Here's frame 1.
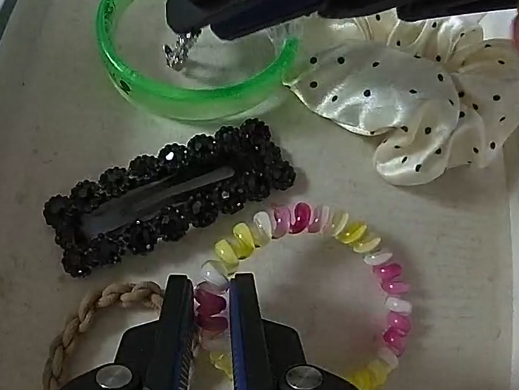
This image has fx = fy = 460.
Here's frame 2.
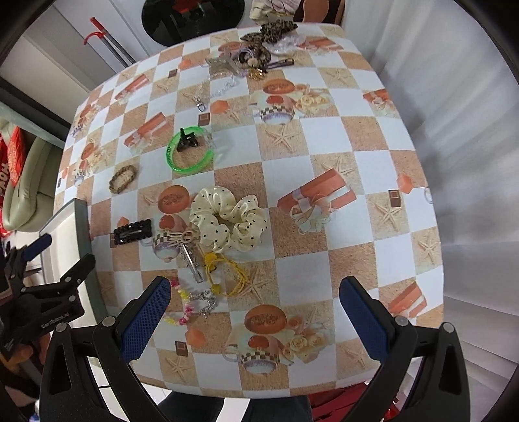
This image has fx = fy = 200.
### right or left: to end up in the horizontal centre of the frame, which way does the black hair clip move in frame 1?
right

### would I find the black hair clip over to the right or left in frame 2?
left

